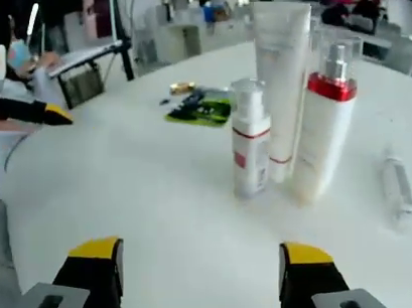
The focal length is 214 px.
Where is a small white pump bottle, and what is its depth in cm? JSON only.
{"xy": [249, 140], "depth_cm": 17.4}
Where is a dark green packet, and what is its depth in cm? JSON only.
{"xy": [204, 107], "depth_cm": 40.2}
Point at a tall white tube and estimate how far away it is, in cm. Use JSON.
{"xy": [280, 85], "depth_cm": 16.9}
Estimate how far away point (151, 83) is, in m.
0.592
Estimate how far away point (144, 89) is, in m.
0.549
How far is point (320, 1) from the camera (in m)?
3.302
